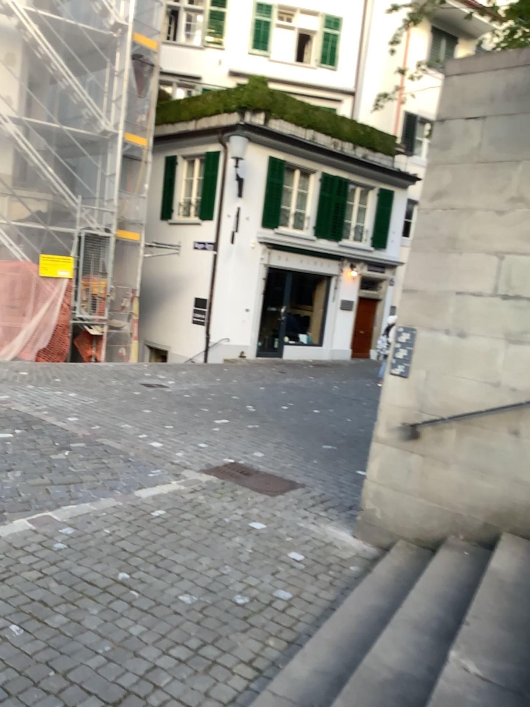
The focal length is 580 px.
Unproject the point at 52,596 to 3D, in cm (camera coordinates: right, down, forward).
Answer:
(-113, 134, 312)

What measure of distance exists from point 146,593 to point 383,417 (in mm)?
2020

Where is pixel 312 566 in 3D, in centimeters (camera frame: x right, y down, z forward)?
(31, 144, 382)

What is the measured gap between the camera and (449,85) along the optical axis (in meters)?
4.00

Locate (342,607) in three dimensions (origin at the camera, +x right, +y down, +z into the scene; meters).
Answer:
(0.43, 1.44, 3.21)

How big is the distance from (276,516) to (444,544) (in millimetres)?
1359

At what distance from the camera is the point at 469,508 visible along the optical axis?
3838 mm

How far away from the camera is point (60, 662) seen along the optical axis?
2559mm

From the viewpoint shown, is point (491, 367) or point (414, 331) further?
point (414, 331)

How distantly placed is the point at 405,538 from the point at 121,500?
2.24 metres

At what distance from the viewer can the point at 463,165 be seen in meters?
3.95

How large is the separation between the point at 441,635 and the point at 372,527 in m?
1.65

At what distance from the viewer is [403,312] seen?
4.20 m

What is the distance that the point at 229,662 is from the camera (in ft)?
8.80

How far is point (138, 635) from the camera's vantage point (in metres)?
2.83

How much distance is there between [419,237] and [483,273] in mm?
549

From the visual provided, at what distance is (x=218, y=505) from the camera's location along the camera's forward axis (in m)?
4.81

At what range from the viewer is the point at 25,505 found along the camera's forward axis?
4.44 meters

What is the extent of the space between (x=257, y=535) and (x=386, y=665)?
1.89 metres
